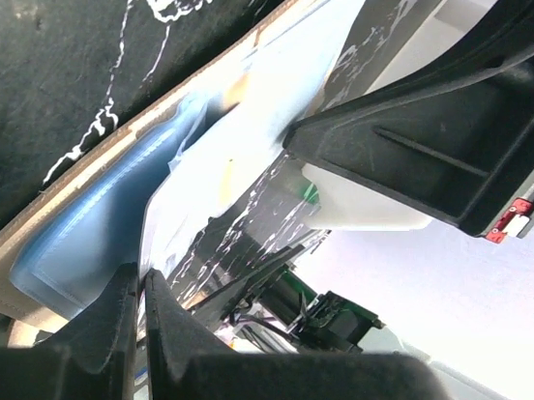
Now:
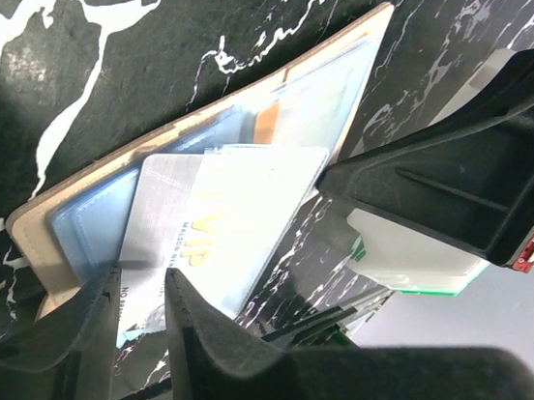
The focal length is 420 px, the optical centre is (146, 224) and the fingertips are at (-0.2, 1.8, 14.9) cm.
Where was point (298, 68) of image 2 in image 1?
[272, 27]
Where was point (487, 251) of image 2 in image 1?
[460, 220]
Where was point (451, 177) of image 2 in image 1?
[430, 136]
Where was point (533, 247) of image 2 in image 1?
[509, 217]
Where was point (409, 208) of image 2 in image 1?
[383, 171]
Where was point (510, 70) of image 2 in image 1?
[503, 8]
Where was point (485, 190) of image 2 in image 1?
[463, 152]
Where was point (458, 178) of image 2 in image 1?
[437, 137]
